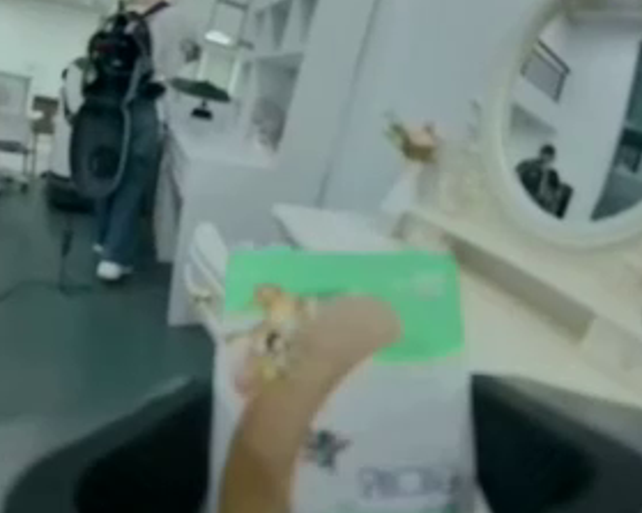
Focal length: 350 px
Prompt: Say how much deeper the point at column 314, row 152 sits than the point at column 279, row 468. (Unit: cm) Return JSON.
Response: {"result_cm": 132.8}

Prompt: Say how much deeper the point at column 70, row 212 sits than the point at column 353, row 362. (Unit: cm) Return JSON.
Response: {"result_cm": 206.1}

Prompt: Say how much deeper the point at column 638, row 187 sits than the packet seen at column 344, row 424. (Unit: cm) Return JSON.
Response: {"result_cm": 42.7}

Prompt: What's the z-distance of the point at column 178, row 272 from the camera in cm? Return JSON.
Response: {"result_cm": 139.1}

